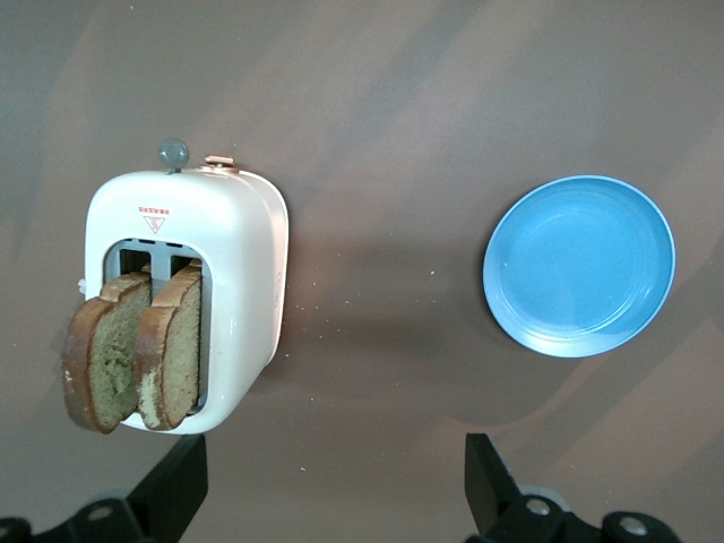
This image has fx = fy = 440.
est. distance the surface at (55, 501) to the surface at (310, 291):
0.478 m.
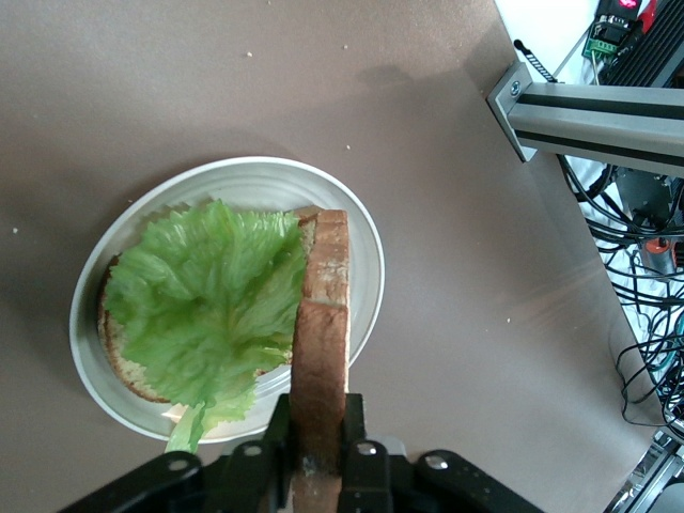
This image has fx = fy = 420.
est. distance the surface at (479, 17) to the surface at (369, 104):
0.112 m.
